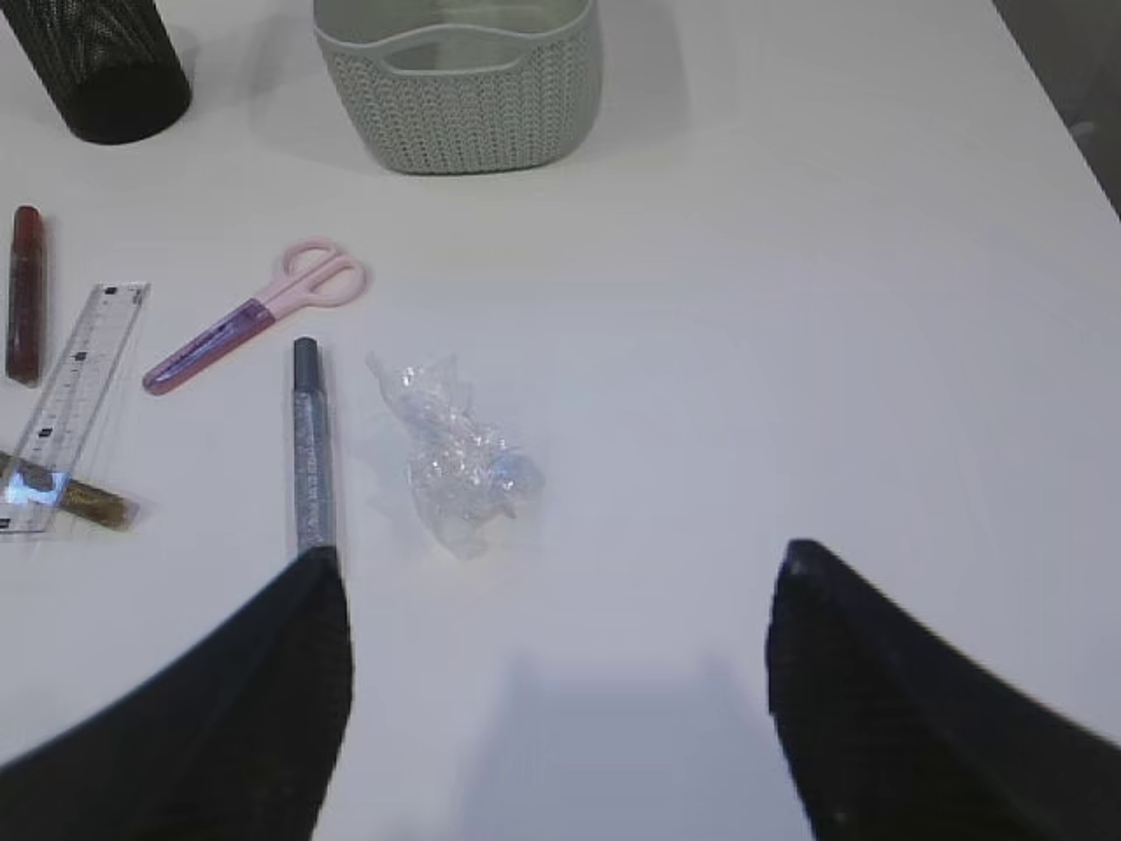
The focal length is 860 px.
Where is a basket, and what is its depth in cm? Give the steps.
Position in the image: (452, 86)
Edges: (337, 86), (599, 86)
Apparent span = 599 − 337 = 262 px
Real span ≈ 14.7 cm
Distance = focal length × real span ÷ apparent span = 860 × 14.7 ÷ 262 = 48.3 cm
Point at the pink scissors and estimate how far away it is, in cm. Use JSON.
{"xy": [293, 289], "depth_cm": 45.3}
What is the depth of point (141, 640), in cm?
34.7
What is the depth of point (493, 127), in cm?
47.6
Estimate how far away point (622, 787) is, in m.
0.308
